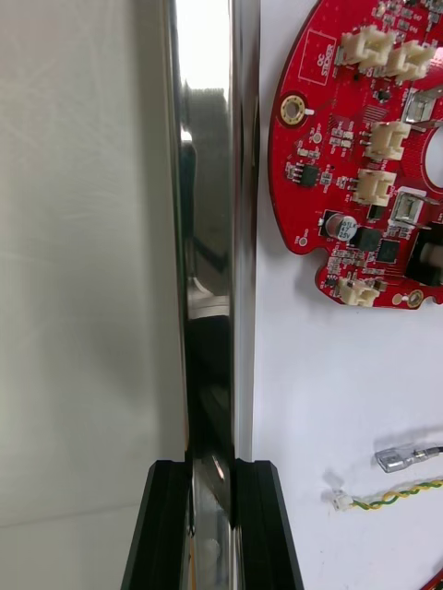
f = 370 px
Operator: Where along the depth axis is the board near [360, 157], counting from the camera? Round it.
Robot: 0.11 m.
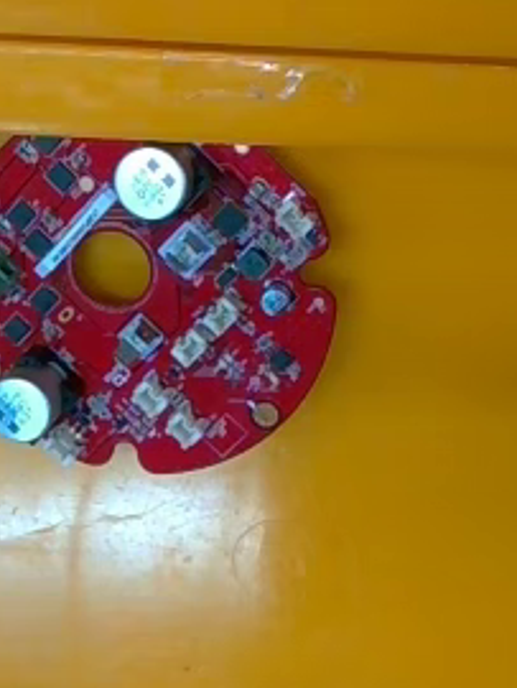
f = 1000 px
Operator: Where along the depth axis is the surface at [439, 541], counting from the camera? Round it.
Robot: 0.28 m.
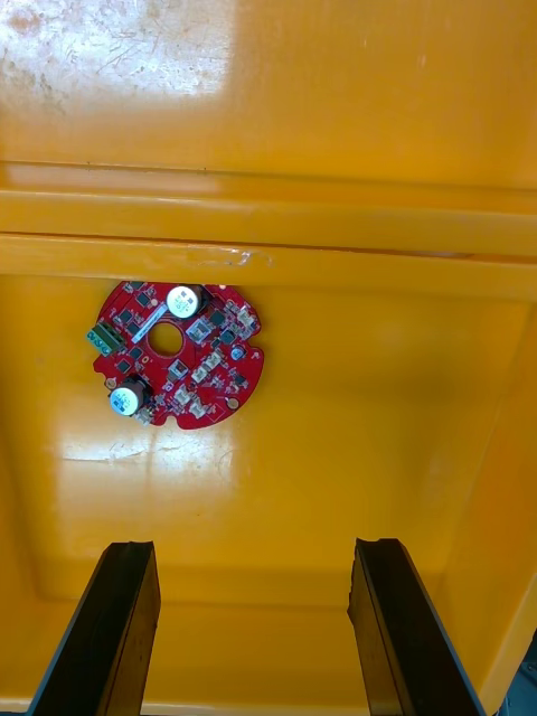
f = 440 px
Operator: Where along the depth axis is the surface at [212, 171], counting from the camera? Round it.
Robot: 0.21 m.
